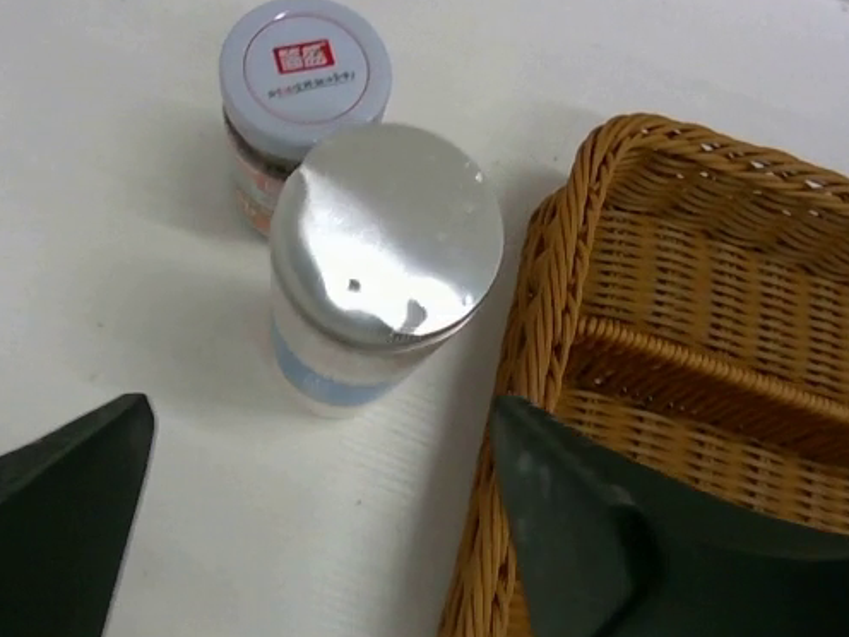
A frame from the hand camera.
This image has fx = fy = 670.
Query: Find: distance between gripper tips and the wicker tray at (704, 319).
a. 0.995 metres
b. 0.502 metres
c. 0.253 metres
Result: c.
Query: Would the hand remain short of the silver-lidded jar at (389, 233) following a 0.1 metres forward move along its axis?
a. Yes
b. No
Result: b.
Query: Please check if the fingers are aligned to the silver-lidded jar at (389, 233) within 0.05 metres.
a. Yes
b. No
Result: a.
Query: Would the hand remain short of the white-lidded jar at (305, 69) following a 0.1 metres forward move along its axis?
a. No
b. Yes
Result: b.
Query: Lateral offset, tool tip to the white-lidded jar at (305, 69)?
Result: 0.007 metres left
